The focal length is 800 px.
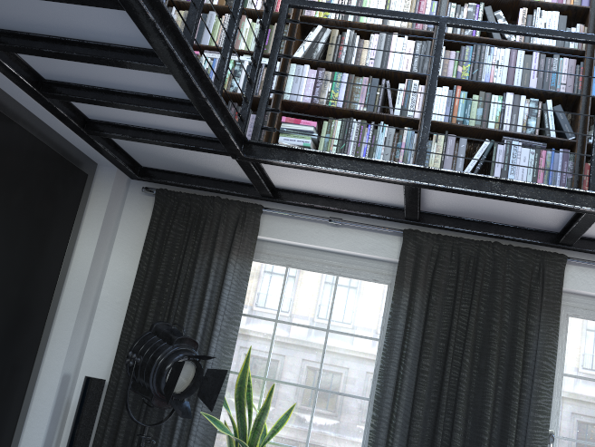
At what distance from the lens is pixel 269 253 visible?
5.05 meters

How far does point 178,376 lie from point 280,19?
189 cm

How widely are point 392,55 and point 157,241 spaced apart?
1.82m

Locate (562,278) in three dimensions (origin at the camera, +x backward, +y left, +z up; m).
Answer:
(-4.56, -1.50, -0.31)

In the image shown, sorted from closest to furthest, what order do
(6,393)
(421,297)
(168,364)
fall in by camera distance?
(168,364) → (6,393) → (421,297)

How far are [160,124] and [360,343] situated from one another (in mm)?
1803

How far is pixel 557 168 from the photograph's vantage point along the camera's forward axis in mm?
4516

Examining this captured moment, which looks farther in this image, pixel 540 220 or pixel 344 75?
pixel 344 75

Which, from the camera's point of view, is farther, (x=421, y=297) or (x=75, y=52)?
(x=421, y=297)

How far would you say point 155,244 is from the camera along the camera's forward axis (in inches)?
193

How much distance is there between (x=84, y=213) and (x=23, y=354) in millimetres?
886

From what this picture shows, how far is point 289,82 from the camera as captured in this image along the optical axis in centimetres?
486

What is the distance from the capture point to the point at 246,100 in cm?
404

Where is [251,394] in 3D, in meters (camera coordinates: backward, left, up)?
(-4.75, 0.26, -0.98)

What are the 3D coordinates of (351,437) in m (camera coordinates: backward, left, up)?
(-4.76, -0.32, -1.22)

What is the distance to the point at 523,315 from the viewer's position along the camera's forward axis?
4.51m

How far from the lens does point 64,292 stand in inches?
188

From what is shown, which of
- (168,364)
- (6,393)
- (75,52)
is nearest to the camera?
(75,52)

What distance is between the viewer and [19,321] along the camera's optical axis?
433 cm

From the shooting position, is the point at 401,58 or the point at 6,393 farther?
the point at 401,58

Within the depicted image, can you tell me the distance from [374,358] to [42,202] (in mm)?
2094

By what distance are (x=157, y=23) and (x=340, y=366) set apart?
2.78 metres

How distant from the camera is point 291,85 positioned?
15.9 feet
